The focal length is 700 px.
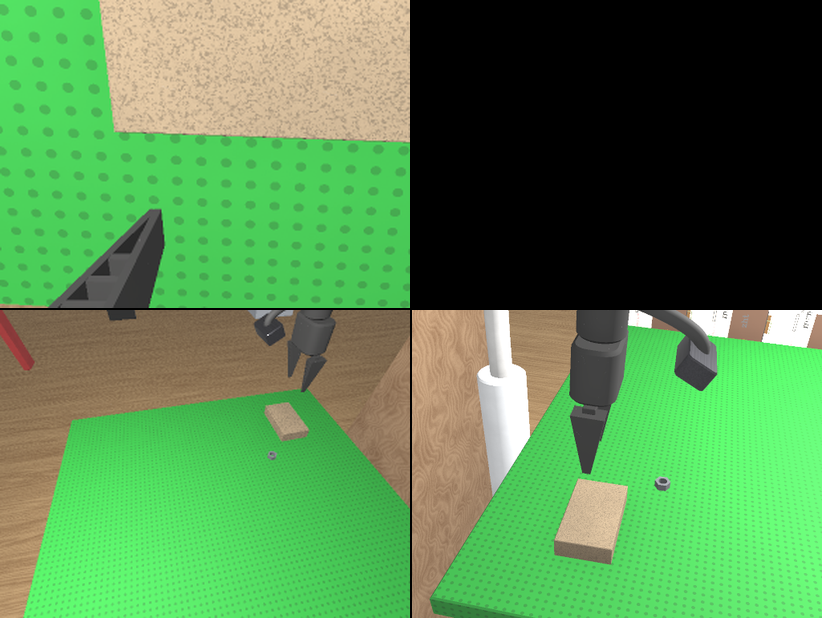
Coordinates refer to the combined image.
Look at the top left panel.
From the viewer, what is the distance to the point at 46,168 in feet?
0.96

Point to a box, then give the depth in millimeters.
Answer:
(288, 25), 218 millimeters

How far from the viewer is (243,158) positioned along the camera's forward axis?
0.28m

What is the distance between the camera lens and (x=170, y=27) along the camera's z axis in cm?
22.4

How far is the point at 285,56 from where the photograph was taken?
0.22 m

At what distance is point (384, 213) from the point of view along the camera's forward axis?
0.926ft

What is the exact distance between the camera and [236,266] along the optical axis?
307mm

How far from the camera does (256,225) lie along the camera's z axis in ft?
0.96

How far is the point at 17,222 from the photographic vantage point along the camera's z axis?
0.31 meters
